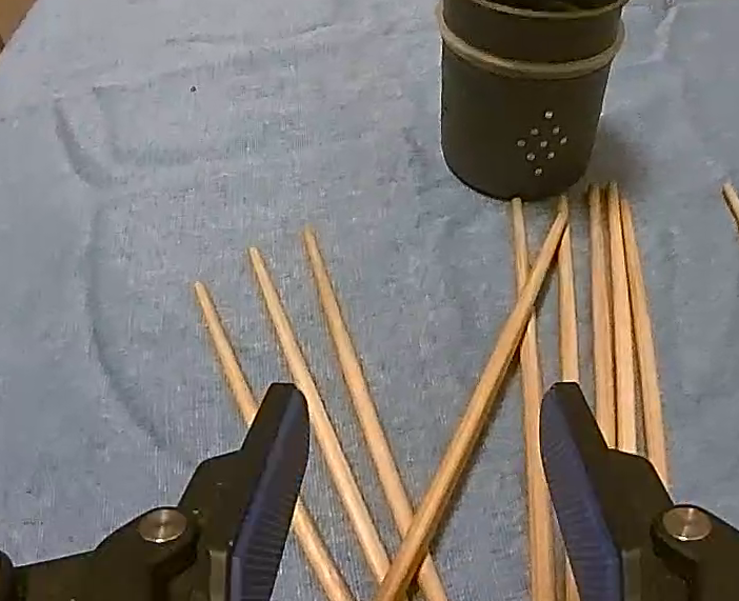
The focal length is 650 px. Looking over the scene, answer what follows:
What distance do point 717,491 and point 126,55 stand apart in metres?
0.430

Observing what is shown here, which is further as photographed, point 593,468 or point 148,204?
point 148,204

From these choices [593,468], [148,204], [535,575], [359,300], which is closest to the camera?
[593,468]

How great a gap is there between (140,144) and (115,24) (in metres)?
0.171

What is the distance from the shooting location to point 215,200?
30.9 centimetres

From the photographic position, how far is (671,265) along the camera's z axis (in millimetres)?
259

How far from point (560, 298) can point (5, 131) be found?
0.356 metres

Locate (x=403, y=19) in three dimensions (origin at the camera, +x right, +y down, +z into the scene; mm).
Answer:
(21, -185, 400)

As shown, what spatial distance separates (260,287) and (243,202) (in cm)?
5.6

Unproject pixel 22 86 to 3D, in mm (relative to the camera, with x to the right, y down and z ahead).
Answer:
(-254, -146, 402)

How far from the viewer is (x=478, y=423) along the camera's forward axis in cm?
22.0

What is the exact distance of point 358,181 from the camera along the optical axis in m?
0.307

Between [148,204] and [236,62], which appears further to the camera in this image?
[236,62]

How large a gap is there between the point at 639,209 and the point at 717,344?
78 mm

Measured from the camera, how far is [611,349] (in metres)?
0.235

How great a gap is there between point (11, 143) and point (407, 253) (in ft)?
0.887

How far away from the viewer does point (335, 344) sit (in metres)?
0.249

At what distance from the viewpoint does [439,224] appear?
28.7 centimetres

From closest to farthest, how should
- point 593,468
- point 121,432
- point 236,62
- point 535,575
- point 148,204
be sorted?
1. point 593,468
2. point 535,575
3. point 121,432
4. point 148,204
5. point 236,62

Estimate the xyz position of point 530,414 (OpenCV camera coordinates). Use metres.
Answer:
(0.056, 0.041, 0.224)

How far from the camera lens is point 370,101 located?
1.135ft

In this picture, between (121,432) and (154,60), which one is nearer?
(121,432)

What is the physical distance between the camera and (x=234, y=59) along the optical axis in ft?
1.269
